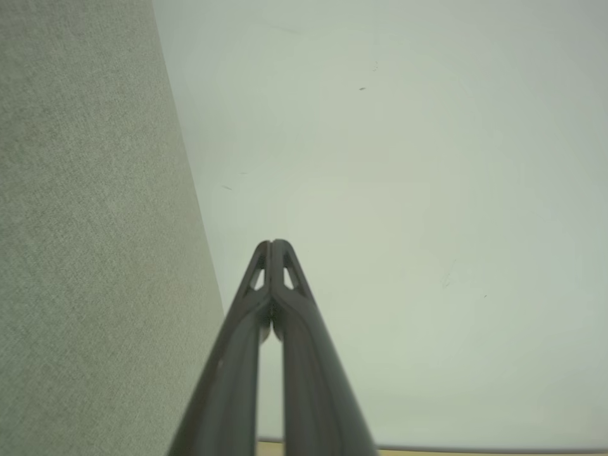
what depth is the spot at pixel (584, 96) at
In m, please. 0.433 m
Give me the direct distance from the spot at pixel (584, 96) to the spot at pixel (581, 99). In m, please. 0.004 m
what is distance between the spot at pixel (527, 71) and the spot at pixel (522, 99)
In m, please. 0.033 m
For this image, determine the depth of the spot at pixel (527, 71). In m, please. 0.422 m
